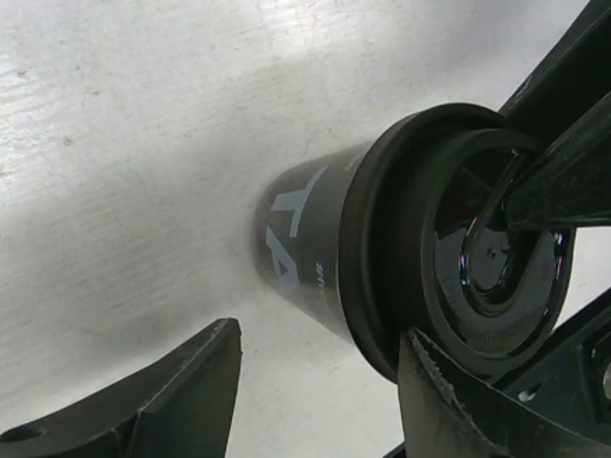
Tell me how much more distant the surface at x=582, y=323 is than the surface at x=250, y=232. Give it in centimetres. Say it as you would aloud. twelve centimetres
what's the real distance the surface at x=250, y=232 to the surface at x=582, y=323
Give it in centimetres. Say it as you would aloud. twenty-five centimetres
The surface at x=235, y=179 is how far from the surface at x=589, y=165 (centimetres)? Say it as you would aloud. fourteen centimetres
What distance is there between the surface at x=371, y=106 and the surface at x=410, y=172 (centimetres)? Say it as you would aloud. twelve centimetres
In this photo, does the surface at x=501, y=243 lie less than 9 centimetres from the point the shot was taken from? True or false? false
